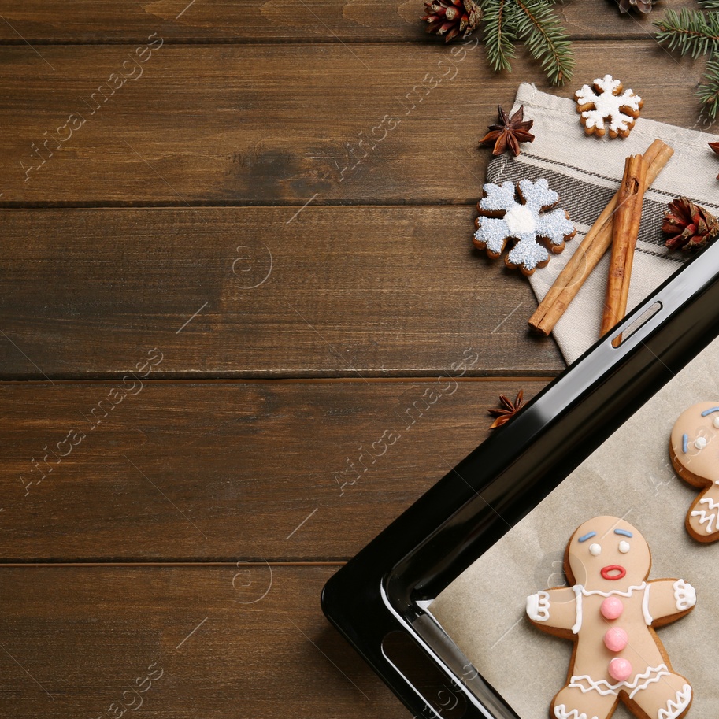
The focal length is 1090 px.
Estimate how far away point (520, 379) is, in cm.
63.3
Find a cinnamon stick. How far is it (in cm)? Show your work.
Location: (591, 248)
Endpoints: (535, 329), (665, 142)
Size in pixels = sqrt((665 - 535)^2 + (329 - 142)^2) = 228 px
Real size: about 13.0 cm
Distance from the camera = focal length * real size / size in pixels = 1090 * 13.0 / 228 = 62.1 cm
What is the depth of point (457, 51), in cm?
66.3
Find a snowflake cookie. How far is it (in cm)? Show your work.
Location: (522, 223)
Endpoints: (478, 204), (567, 241)
Size in pixels = sqrt((567 - 478)^2 + (241 - 204)^2) = 96 px
Real size: about 5.6 cm
Distance from the camera = focal length * real size / size in pixels = 1090 * 5.6 / 96 = 63.6 cm
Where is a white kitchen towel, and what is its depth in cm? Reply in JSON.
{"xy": [598, 187], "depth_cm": 64.1}
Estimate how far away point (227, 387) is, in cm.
64.2
